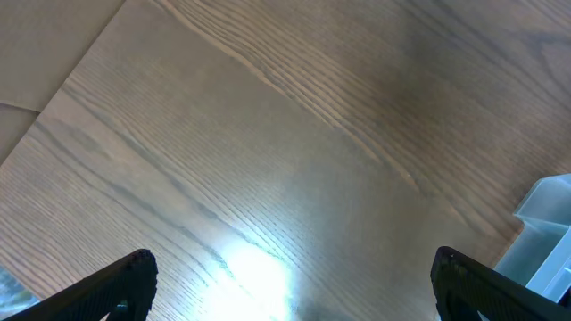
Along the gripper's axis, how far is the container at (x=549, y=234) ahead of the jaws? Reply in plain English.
The forward distance from the fingertips along the gripper's pointing direction to the container at (x=549, y=234) is 185 millimetres.
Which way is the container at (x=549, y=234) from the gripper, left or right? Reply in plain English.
The lateral correction needed for the container at (x=549, y=234) is to the right.
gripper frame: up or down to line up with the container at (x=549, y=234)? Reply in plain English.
To aim directly at the container at (x=549, y=234), the end effector must shift, in its own frame, down.
